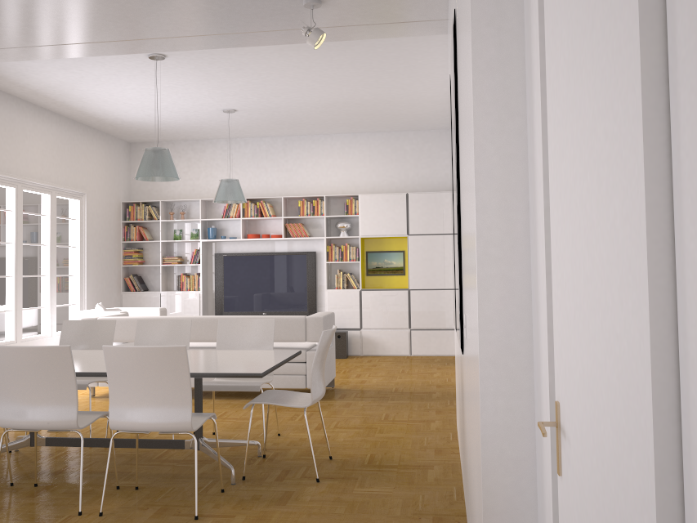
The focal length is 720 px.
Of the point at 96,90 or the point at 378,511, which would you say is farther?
the point at 96,90

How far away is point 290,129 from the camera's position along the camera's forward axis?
11131mm

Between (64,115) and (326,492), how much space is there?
294 inches

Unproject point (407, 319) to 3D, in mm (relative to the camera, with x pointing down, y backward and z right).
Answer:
(870, -11032, 889)

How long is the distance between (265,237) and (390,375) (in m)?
3.50

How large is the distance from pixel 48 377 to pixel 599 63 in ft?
11.9

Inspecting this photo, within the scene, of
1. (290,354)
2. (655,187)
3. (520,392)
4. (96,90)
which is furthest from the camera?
(96,90)

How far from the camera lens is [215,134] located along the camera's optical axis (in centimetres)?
1141

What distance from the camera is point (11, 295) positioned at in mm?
8689

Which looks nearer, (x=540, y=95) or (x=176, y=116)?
(x=540, y=95)

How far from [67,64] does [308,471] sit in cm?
507

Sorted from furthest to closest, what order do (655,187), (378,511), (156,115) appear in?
(156,115), (378,511), (655,187)

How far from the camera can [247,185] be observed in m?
11.8

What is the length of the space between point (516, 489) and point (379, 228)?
894 centimetres

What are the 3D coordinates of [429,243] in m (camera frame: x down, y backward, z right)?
(-0.28, -11.00, 1.22)

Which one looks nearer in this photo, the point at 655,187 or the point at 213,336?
the point at 655,187

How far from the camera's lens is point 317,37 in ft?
17.3

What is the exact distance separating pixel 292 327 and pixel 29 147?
14.3ft

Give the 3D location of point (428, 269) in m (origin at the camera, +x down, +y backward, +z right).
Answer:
(0.12, -11.00, 1.21)

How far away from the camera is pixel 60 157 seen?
9.75 meters

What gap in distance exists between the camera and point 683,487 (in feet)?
2.85

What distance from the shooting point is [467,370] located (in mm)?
3223

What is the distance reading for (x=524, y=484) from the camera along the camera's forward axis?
7.31 ft
